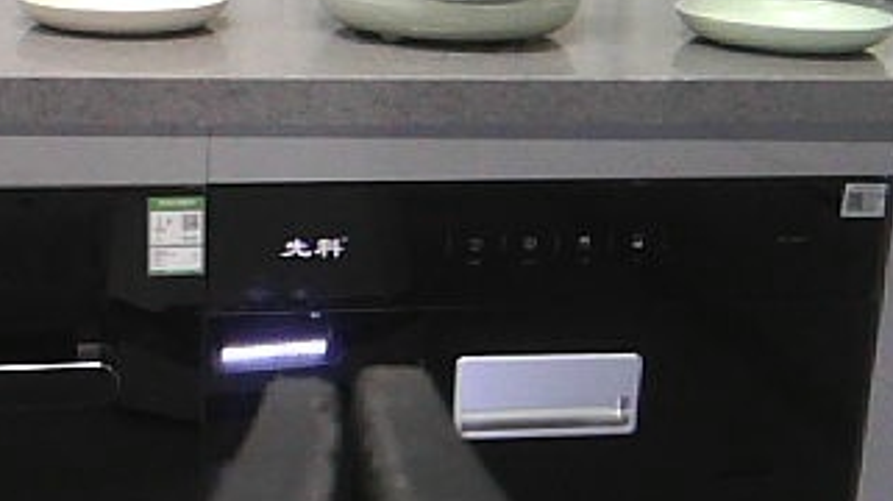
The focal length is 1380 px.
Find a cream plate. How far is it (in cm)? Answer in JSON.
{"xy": [90, 4], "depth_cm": 129.5}
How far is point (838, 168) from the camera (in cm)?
117.5
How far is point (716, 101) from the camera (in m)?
1.13
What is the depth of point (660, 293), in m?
1.18
